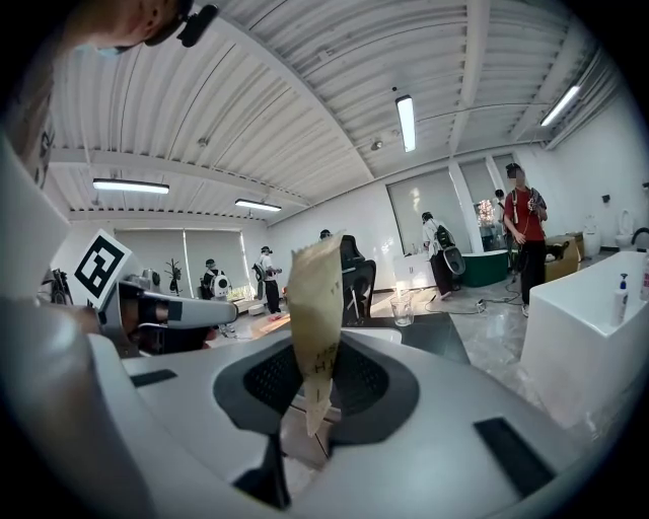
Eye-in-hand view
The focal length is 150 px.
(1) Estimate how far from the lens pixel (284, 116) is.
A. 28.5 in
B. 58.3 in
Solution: B. 58.3 in
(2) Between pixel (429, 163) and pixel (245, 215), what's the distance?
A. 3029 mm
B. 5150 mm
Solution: B. 5150 mm
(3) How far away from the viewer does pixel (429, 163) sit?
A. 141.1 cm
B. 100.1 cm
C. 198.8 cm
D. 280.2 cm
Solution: D. 280.2 cm
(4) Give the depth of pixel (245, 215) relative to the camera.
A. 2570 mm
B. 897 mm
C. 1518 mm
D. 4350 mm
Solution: D. 4350 mm
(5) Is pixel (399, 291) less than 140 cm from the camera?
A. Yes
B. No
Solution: B. No
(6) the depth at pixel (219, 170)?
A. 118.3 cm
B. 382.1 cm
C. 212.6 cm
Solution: C. 212.6 cm
